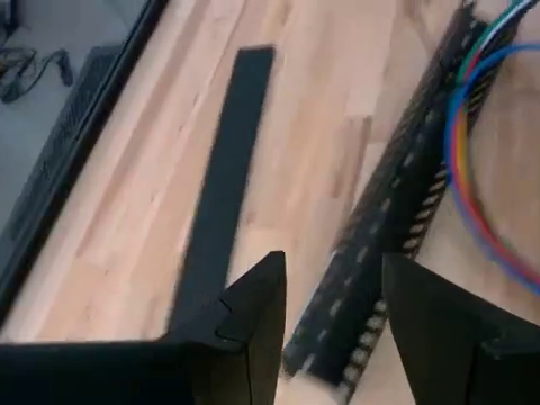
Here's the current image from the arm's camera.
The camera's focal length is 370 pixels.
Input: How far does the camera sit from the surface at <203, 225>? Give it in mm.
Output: 399 mm
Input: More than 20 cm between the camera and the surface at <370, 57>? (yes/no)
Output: Yes
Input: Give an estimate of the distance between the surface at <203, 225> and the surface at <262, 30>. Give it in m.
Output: 0.294 m
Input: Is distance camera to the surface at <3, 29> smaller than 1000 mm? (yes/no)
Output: No
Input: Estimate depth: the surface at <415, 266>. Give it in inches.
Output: 3.5 in
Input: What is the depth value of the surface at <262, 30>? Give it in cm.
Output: 51.3 cm
